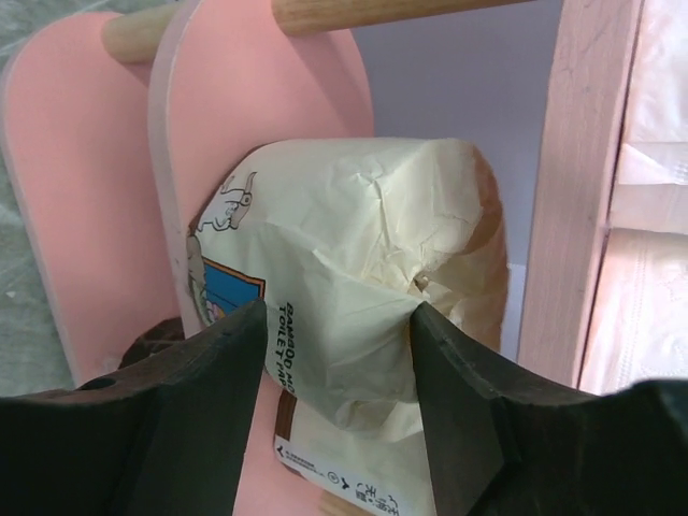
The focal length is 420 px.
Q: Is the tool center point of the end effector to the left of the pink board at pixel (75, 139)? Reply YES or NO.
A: NO
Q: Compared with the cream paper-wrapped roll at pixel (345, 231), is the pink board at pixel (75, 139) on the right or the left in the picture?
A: left
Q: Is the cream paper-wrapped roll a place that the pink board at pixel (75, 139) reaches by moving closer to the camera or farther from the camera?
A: closer
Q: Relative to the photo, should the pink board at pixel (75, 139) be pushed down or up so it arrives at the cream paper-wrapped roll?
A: down
